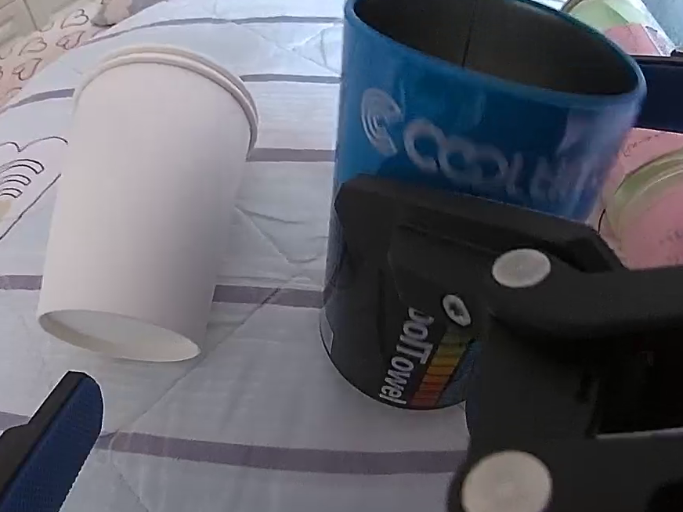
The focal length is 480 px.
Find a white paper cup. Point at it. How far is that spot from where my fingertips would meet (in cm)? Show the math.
Where the fingertips would meet: at (279, 367), depth ≈ 13.1 cm
White paper cup: at (163, 131), depth ≈ 14.2 cm
Ahead = object depth − fingertip depth = 14.2 − 13.1 = 1.1 cm
Right of the fingertips ≈ -3.6 cm
Down from the fingertips ≈ -6.9 cm
Distance = √(ahead² + right² + down²) = √(1.1² + (-3.6)² + (-6.9)²) = 7.9 cm
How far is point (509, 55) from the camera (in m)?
0.10
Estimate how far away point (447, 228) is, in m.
0.07
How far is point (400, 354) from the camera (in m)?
0.12
